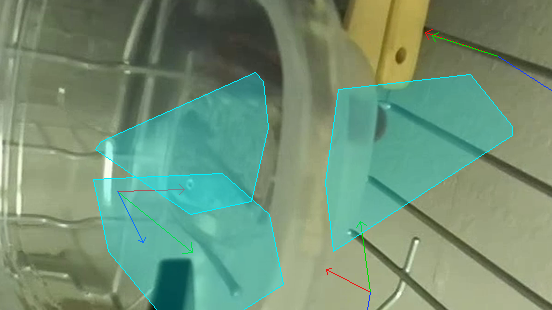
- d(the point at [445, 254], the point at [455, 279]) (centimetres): 1.8
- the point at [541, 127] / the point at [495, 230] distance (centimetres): 7.1
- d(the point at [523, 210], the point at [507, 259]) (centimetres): 3.3
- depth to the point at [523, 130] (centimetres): 43.3
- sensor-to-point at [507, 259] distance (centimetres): 43.3
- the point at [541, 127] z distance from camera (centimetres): 42.4
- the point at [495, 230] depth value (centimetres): 44.2
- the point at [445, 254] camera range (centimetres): 47.1
